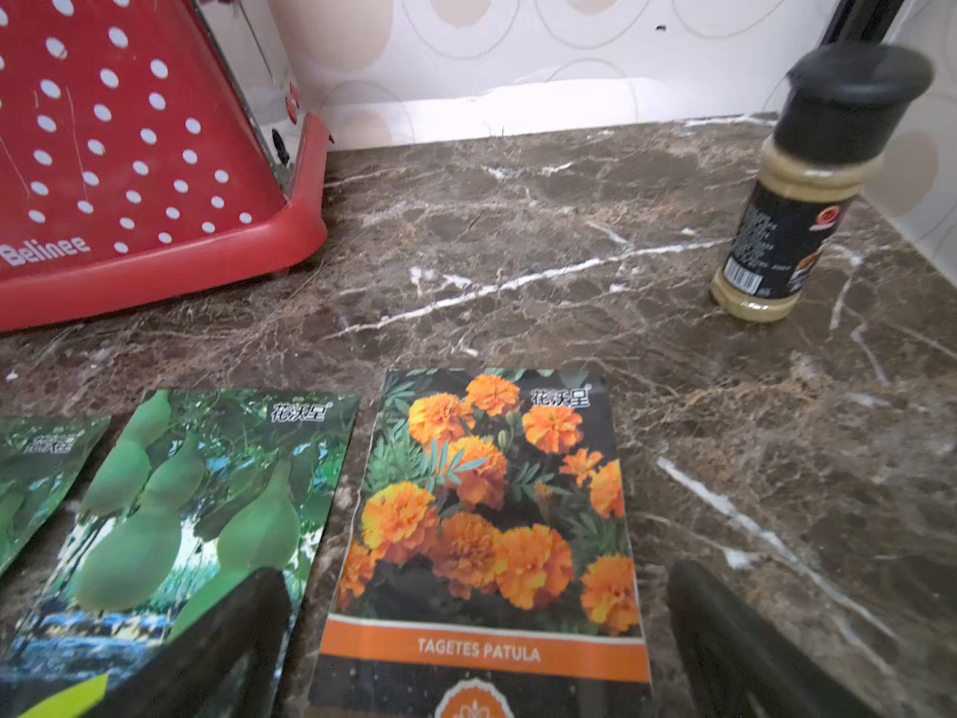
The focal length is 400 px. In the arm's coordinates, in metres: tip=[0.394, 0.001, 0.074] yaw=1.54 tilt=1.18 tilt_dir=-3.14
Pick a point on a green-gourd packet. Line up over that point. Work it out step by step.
Green-gourd packet: pixel (25, 457)
Where the gripper would land: (492, 632)
Error right in the image ≈ -0.231 m
Error up in the image ≈ 0.071 m
Image right, in the arm's axes = (cos(yaw), sin(yaw)) = (cos(1.54), sin(1.54)) = (0.031, 1.000)
Image up, in the arm's axes = (-sin(yaw), cos(yaw)) = (-1.000, 0.031)
Move = error right × image right + error up × image up = -0.231 × (0.031, 1.000) + 0.071 × (-1.000, 0.031) = (-0.078, -0.229) m
Target = tip + move = (0.394, 0.001) + (-0.078, -0.229) = (0.316, -0.228) m
Length of the move = √((-0.078)² + (-0.229)²) = 0.242 m
Lined up before moving (within 0.02 m)? 0.242 ≥ 0.02, so no
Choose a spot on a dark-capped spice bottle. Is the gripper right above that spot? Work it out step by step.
Dark-capped spice bottle: pixel (858, 83)
Where the gripper would land: (492, 632)
Error right in the image ≈ 0.133 m
Error up in the image ≈ 0.130 m
Image right, in the arm's axes = (cos(yaw), sin(yaw)) = (cos(1.54), sin(1.54)) = (0.031, 1.000)
Image up, in the arm's axes = (-sin(yaw), cos(yaw)) = (-1.000, 0.031)
Move = error right × image right + error up × image up = 0.133 × (0.031, 1.000) + 0.130 × (-1.000, 0.031) = (-0.126, 0.137) m
Target = tip + move = (0.394, 0.001) + (-0.126, 0.137) = (0.268, 0.138) m
Length of the move = √((-0.126)² + 0.137²) = 0.186 m
Lined up (within 0.02 m)? 0.186 ≥ 0.02, so no
